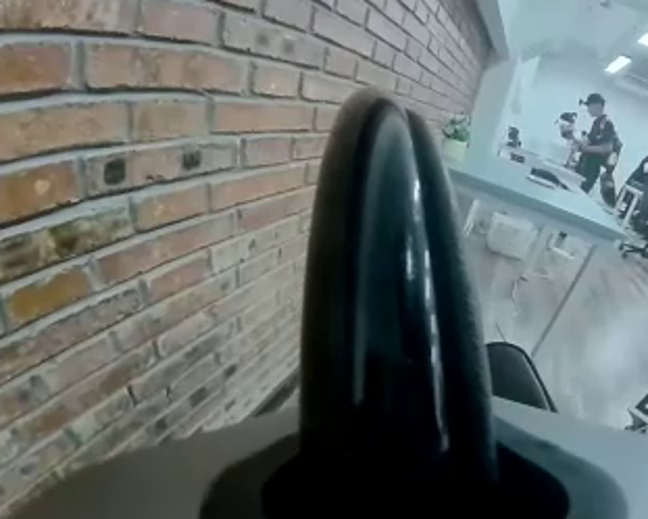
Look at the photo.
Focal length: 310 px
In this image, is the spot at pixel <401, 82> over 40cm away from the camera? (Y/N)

Y.

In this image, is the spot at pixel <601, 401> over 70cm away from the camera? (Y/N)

Y.

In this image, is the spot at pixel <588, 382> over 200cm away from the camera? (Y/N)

N.

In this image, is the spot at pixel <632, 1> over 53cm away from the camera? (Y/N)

Y.

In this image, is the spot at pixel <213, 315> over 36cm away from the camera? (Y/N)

Y.

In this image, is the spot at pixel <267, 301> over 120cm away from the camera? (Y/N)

N.

